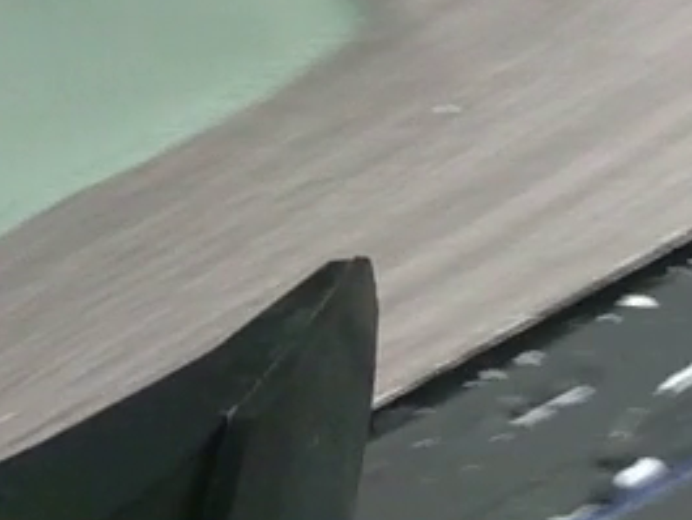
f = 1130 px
What's the distance to point <121, 126> from the camera position? Close to 8.2 inches.
If I'm looking through this camera, how far away is point <505, 71>? Close to 8.1 inches.
Report the depth value at point <664, 388>. Around 10.4 inches.
Estimate depth: point <560, 139>. About 8.5 inches from the camera.
Estimate the real-world distance between point <664, 388> and point <74, 199>. Close to 5.5 inches.
